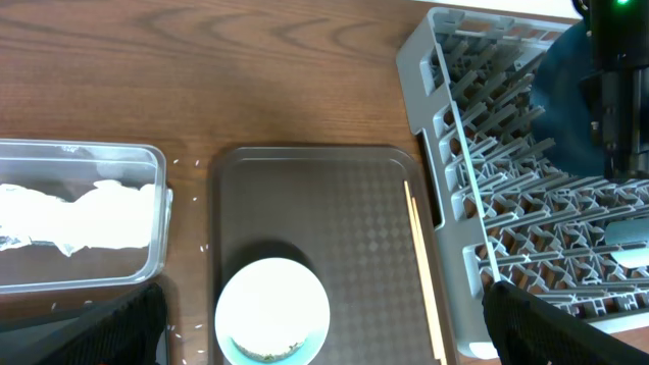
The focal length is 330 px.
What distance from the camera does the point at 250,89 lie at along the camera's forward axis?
0.49 metres

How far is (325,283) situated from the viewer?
0.42 metres

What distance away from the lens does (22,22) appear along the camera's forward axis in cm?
43.8

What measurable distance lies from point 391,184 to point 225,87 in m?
0.28

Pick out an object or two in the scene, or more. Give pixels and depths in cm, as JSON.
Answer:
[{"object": "bowl", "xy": [270, 311], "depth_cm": 37.9}, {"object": "white napkin", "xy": [81, 212], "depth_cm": 35.2}]

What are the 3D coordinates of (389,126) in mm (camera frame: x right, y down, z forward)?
(103, -88, 525)

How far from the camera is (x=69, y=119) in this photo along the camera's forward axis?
0.41 m

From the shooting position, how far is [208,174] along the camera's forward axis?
430mm

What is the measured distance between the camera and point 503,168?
504 millimetres

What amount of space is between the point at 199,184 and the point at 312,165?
0.15 m

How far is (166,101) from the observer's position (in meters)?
0.45

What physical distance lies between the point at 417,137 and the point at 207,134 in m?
0.32

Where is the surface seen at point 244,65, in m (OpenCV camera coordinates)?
(-0.120, -0.175, 0.498)

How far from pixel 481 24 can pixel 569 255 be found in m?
0.39

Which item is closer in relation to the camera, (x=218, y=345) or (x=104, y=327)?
(x=104, y=327)

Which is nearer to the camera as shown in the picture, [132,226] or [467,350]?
[132,226]

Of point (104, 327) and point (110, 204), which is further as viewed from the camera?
point (110, 204)

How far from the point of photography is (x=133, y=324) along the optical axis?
80mm
